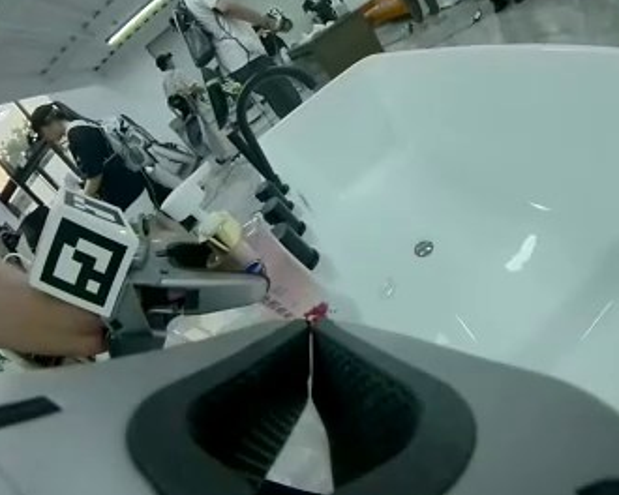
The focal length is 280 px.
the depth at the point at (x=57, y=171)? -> About 374.0 cm.
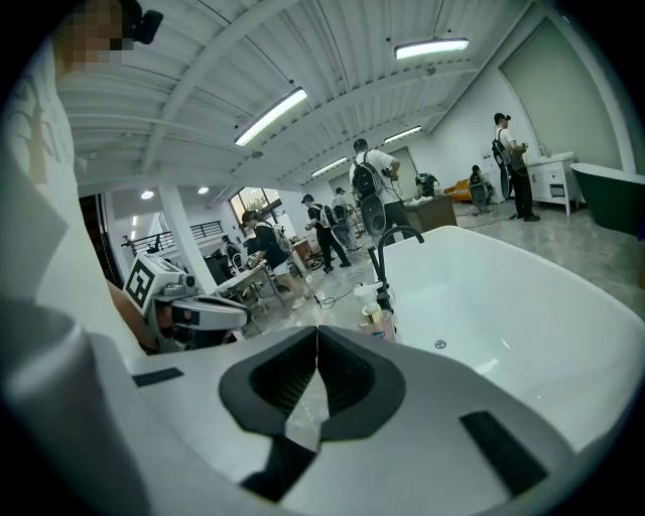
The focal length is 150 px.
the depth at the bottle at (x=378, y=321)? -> About 27.5 cm.
